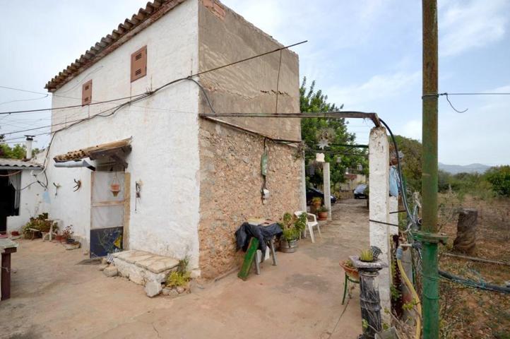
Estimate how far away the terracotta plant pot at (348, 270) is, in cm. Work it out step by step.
Edges: (341, 261), (358, 279)
Real span: about 37.1 cm
Span in the image = sqrt((358 - 341)^2 + (279 - 261)^2) = 25 px
Focal length: about 260 px
Distance from the camera = focal length * real span / span in the image = 260 * 37.1 / 25 = 385.8 cm
